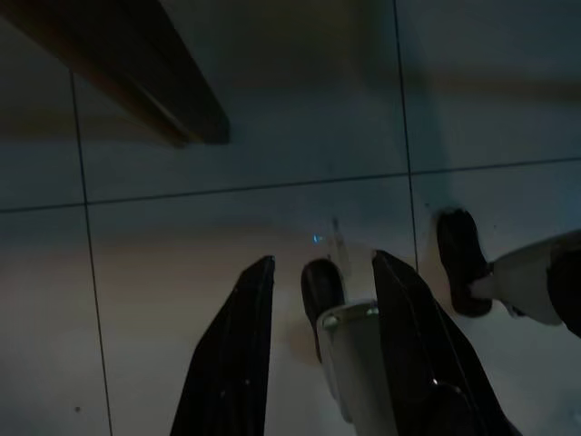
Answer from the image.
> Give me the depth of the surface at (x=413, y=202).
0.659 m.
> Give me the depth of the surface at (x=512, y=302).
0.498 m.
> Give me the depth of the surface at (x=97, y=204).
0.640 m.
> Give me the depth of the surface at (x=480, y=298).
0.627 m.
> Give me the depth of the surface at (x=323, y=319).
0.334 m.
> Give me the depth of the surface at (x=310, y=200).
0.651 m.
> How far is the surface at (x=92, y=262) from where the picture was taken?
0.640 m.
